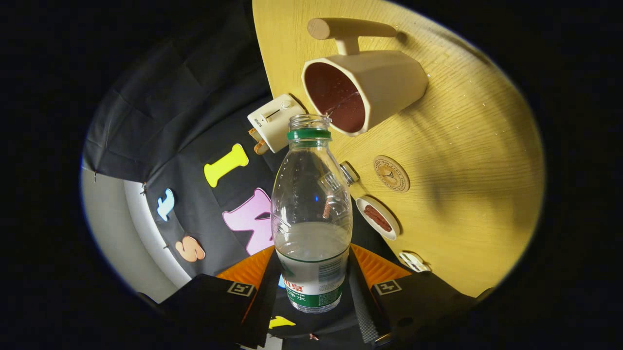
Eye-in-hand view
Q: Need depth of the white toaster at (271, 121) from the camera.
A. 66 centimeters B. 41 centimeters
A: B.
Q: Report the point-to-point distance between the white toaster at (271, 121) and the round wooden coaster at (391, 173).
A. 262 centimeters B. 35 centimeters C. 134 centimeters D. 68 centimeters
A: B.
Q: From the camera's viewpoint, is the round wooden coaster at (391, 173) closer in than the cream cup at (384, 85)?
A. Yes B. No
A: B.
